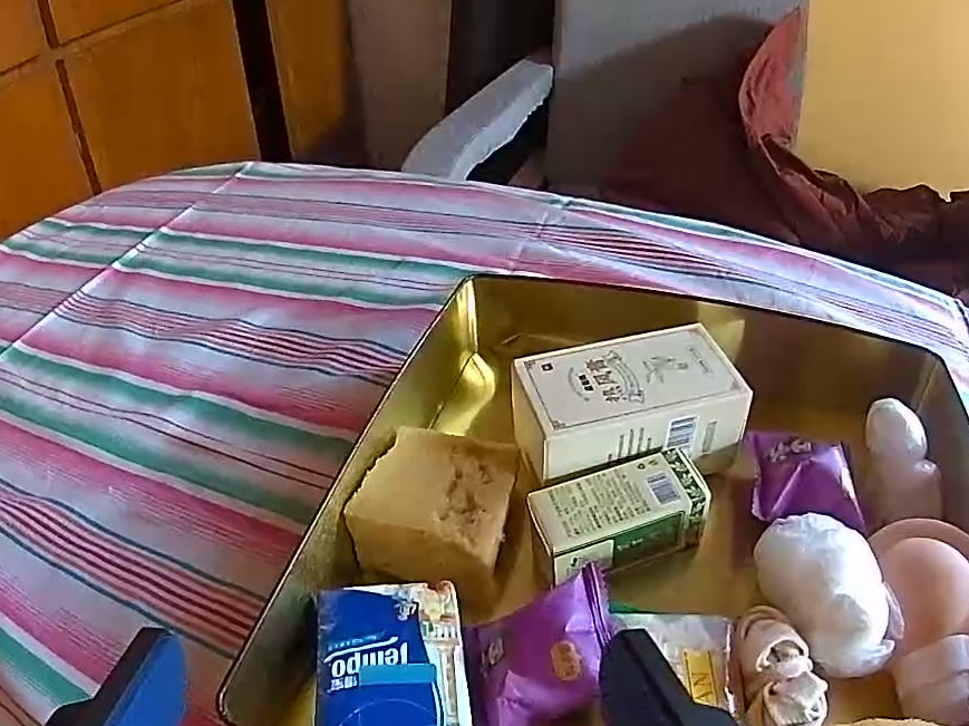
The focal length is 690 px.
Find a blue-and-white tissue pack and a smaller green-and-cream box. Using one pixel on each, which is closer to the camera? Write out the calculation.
Blue-and-white tissue pack: at (393, 691), depth ~ 22.6 cm
Smaller green-and-cream box: at (619, 515), depth ~ 26.6 cm
Comparison: 22.6 < 26.6
Closer: blue-and-white tissue pack
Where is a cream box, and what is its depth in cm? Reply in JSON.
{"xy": [630, 402], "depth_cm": 28.2}
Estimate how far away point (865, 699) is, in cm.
21.4
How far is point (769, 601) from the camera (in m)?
0.24
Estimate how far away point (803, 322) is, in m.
0.31
